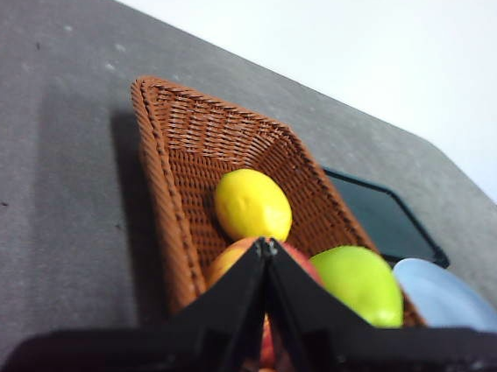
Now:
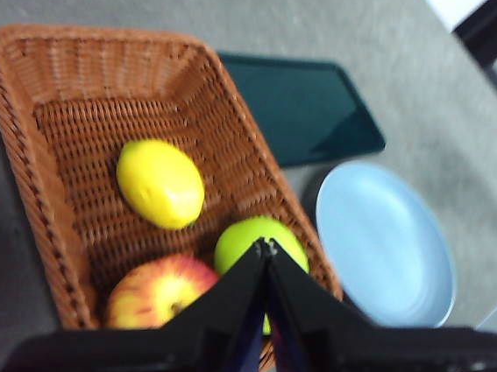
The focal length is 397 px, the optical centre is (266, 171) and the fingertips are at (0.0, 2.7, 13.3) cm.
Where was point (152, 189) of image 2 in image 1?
[250, 198]
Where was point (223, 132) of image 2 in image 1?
[302, 194]
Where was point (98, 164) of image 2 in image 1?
[197, 195]
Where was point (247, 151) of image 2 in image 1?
[326, 207]
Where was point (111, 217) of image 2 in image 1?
[208, 235]
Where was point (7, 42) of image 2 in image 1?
[149, 85]
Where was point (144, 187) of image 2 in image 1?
[242, 197]
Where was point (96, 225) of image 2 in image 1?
[200, 237]
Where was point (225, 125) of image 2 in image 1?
[305, 188]
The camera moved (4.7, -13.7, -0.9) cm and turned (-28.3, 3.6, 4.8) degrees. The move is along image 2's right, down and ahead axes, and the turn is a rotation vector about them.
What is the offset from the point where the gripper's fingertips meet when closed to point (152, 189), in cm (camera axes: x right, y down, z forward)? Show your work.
Match in image 1: (250, 198)
Lens distortion: small
With the camera's turn undone = (250, 198) rotated by (28.3, -3.6, -4.8) degrees = (215, -7)
Shift in y = -7 - 189 = -196 px
Pixels from centre = -7 - 171 = -178 px
Depth = (focal length * move down - pixels from centre * move ahead) / shift = (397 * (-13.7) - (-178) * (-0.9)) / (-196) = (-5438.9 - 160.2) / (-196) = -5599.1 / (-196) = 28.6 cm
Right of the camera = (x - centre x) * depth / focal length = (152 - 266) * 28.6 / 397 = -8.2 cm
Down from the camera = (y - centre y) * depth / focal length = (189 - 171) * 28.6 / 397 = 1.3 cm
From the fingertips = (right, down, depth) - fingertips = (-8.2, 1.3, 28.6) - (0.0, 2.7, 13.3) = (-8.2, -1.4, 15.3) cm
Between the fingers? no
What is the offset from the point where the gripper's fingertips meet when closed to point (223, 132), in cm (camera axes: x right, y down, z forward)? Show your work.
Match in image 1: (302, 194)
Lens distortion: small
With the camera's turn undone = (302, 194) rotated by (28.3, -3.6, -4.8) degrees = (272, -16)
Shift in y = -16 - 132 = -148 px
Pixels from centre = -16 - 171 = -187 px
Depth = (focal length * move down - pixels from centre * move ahead) / shift = (397 * (-13.7) - (-187) * (-0.9)) / (-148) = (-5438.9 - 168.3) / (-148) = -5607.2 / (-148) = 37.9 cm
Right of the camera = (x - centre x) * depth / focal length = (223 - 266) * 37.9 / 397 = -4.1 cm
Down from the camera = (y - centre y) * depth / focal length = (132 - 171) * 37.9 / 397 = -3.7 cm
From the fingertips = (right, down, depth) - fingertips = (-4.1, -3.7, 37.9) - (0.0, 2.7, 13.3) = (-4.1, -6.4, 24.6) cm
Between the fingers? no
